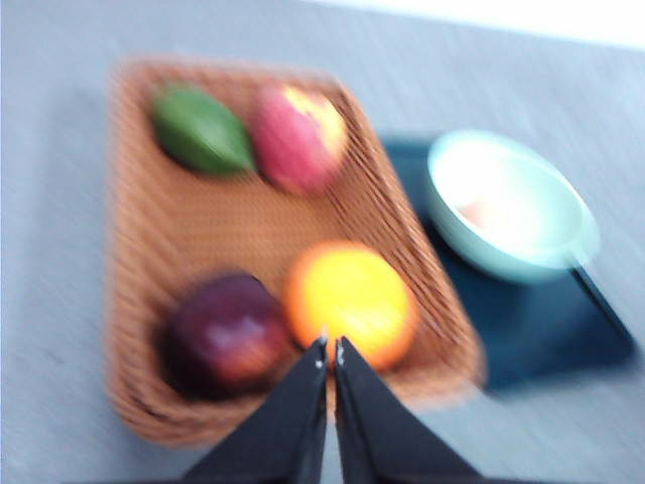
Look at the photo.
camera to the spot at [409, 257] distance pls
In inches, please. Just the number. 12.5
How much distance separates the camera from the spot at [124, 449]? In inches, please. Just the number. 9.7
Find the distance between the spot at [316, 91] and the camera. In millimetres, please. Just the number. 415
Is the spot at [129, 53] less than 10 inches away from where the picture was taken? No.
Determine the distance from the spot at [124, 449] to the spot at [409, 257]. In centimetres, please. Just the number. 20.5
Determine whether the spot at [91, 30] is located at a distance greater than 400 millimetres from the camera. Yes.
